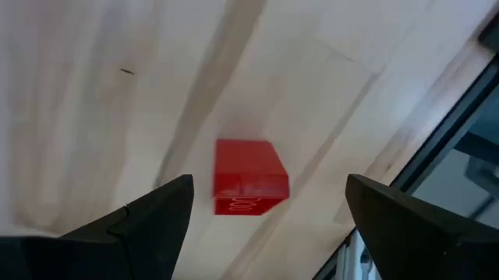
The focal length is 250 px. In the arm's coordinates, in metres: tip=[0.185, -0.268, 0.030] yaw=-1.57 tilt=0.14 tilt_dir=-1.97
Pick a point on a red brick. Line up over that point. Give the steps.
Red brick: pixel (249, 177)
Spot straight below the gripper: (274, 186)
Gap right in the image ≈ -0.011 m
Gap up in the image ≈ 0.006 m
Image right, in the arm's axes = (cos(yaw), sin(yaw)) = (cos(-1.57), sin(-1.57)) = (0.001, -1.000)
Image up, in the arm's axes = (-sin(yaw), cos(yaw)) = (1.000, 0.001)
Move = gap right × image right + gap up × image up = -0.011 × (0.001, -1.000) + 0.006 × (1.000, 0.001) = (0.006, 0.011) m
New position = tip + move = (0.185, -0.268) + (0.006, 0.011) = (0.191, -0.257) m
Distance to move = √(0.006² + 0.011²) = 0.013 m
Lined up already (within 0.02 m)? 0.013 < 0.02, so yes
